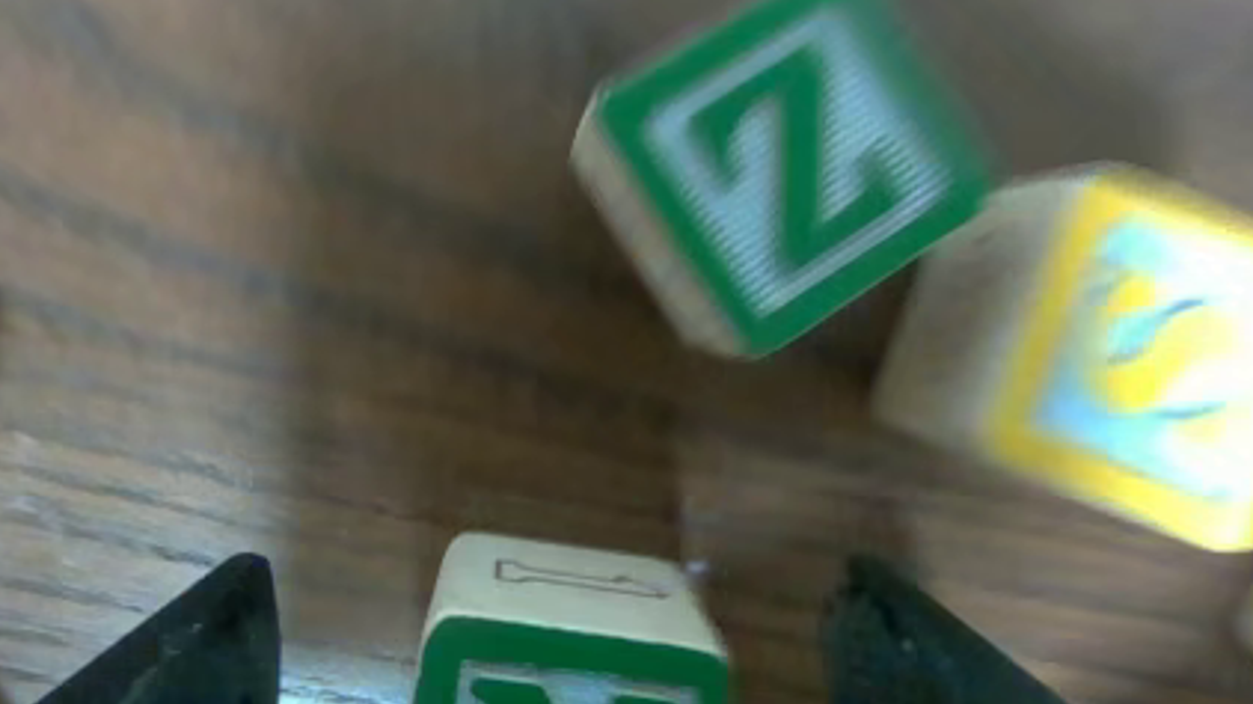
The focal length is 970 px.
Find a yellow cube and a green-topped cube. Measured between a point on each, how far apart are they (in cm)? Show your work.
Yellow cube: at (1114, 357), depth ≈ 9.4 cm
Green-topped cube: at (779, 161), depth ≈ 9.3 cm
Difference in the image plane ≈ 3.8 cm
Depth difference = 9.4 - 9.3 = 0.1 cm
Distance = sqrt(difference in the image plane^2 + depth difference^2) = sqrt(3.8^2 + 0.1^2) = 3.8 cm
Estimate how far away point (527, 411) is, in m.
0.122
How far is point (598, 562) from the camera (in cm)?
11.5
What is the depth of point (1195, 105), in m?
0.125
